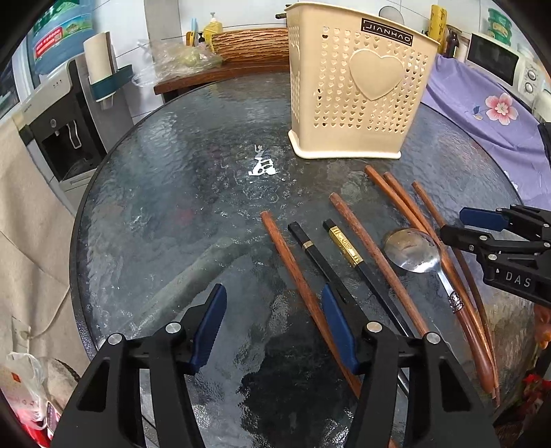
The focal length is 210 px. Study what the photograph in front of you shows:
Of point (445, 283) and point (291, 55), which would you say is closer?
point (445, 283)

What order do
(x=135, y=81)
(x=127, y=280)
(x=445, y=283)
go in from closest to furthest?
1. (x=445, y=283)
2. (x=127, y=280)
3. (x=135, y=81)

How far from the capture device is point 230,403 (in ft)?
0.290

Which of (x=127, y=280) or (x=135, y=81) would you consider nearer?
(x=127, y=280)

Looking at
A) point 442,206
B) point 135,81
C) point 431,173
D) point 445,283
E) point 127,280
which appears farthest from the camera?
point 135,81

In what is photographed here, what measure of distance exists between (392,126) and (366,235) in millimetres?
132

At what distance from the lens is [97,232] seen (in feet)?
0.521

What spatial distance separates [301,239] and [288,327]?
6.0 centimetres

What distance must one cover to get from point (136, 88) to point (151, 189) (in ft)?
2.477

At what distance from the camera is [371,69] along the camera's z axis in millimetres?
125

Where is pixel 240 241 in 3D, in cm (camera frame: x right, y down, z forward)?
(-2.5, 0.7, 15.2)

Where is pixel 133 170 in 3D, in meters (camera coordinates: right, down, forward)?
(-0.178, -0.078, 0.214)

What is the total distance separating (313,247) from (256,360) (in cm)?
8.1

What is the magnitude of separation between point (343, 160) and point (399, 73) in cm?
11.3

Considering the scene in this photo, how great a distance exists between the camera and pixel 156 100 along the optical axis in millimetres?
621

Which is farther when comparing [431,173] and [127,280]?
[431,173]

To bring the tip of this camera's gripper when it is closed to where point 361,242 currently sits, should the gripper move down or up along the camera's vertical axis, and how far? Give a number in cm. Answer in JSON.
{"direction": "up", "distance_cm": 2.7}

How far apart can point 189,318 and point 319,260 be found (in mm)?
88

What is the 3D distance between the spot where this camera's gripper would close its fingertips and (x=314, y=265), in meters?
0.030

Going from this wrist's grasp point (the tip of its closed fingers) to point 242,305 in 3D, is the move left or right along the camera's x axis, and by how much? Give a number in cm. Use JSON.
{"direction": "left", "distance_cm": 2.0}

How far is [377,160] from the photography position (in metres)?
0.210

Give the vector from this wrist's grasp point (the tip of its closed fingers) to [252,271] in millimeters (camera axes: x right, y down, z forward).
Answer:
(-15, -9, 7)

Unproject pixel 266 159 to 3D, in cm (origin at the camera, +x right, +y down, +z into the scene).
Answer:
(-0.9, -7.5, 20.9)

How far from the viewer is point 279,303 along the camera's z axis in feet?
0.410

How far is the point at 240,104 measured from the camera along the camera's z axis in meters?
0.311

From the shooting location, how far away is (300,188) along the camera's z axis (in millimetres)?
182

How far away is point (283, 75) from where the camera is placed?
1.459ft
